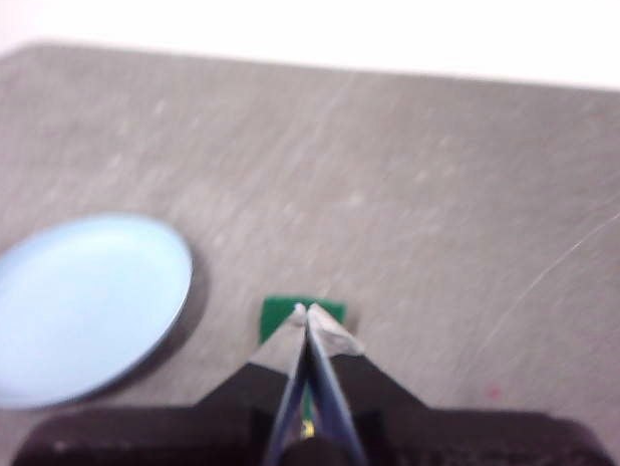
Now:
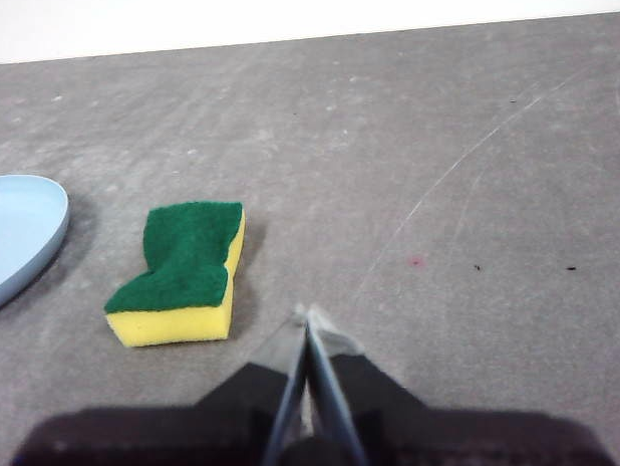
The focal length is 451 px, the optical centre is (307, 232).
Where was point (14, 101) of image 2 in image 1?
[118, 103]
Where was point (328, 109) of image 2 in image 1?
[419, 178]
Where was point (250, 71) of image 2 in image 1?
[342, 109]
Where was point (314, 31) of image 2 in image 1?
[408, 65]
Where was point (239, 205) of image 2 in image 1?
[344, 306]
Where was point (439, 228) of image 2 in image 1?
[519, 357]
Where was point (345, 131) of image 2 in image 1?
[434, 211]
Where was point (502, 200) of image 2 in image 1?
[579, 335]
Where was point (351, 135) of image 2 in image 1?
[440, 218]
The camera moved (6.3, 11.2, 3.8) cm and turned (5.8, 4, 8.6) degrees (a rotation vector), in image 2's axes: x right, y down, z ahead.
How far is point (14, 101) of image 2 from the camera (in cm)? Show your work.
Same point in image 1: (118, 103)
Lens distortion: small
Without the rotation = (118, 103) rotated by (-5.8, -4, -8.6) degrees = (70, 180)
Shift in y = 180 - 101 = 79 px
Pixels from centre = 180 - 232 = -52 px
Depth = (focal length × move down - pixels from centre × move ahead) / shift = (451 × 11.2 - (-52) × 3.8) / 79 = (5051.2 - (-197.6)) / 79 = 5248.8 / 79 = 66.4 cm
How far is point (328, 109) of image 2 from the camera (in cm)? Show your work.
Same point in image 1: (419, 178)
Lens distortion: small
Without the rotation = (419, 178) rotated by (-5.8, -4, -8.6) degrees = (380, 211)
Shift in y = 211 - 109 = 102 px
Pixels from centre = 211 - 232 = -21 px
Depth = (focal length × move down - pixels from centre × move ahead) / shift = (451 × 11.2 - (-21) × 3.8) / 102 = (5051.2 - (-79.8)) / 102 = 5131 / 102 = 50.3 cm
